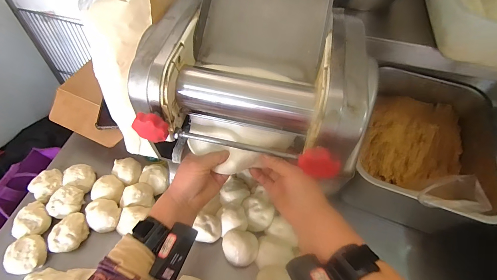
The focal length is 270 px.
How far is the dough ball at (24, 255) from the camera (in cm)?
51.4
